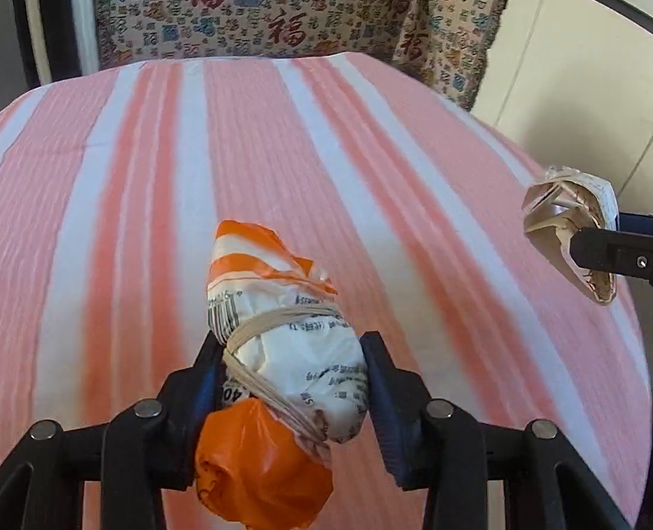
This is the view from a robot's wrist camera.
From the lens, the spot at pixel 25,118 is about 26.0 cm away.
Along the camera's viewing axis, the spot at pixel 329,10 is 88.0 cm out.
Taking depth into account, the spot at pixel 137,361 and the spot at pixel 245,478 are 11.5 cm apart.
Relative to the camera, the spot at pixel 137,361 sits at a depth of 15.8 cm.
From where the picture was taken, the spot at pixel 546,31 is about 64.1 cm away.
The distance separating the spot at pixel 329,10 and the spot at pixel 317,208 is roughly 94.7 cm.
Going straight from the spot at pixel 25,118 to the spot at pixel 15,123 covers 1.4 cm.
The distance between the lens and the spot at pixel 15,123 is 25.2 cm.
